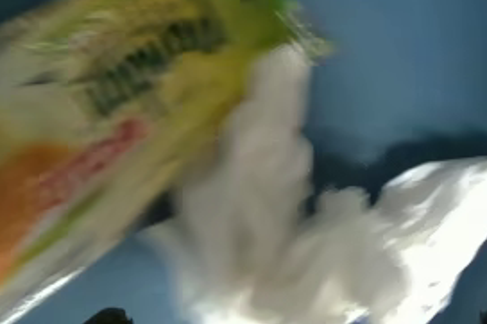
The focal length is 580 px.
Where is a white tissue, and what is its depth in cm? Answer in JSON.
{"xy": [283, 274], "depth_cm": 13.3}
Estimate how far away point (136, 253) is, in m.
0.154
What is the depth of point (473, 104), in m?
0.148
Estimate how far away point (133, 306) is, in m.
0.152
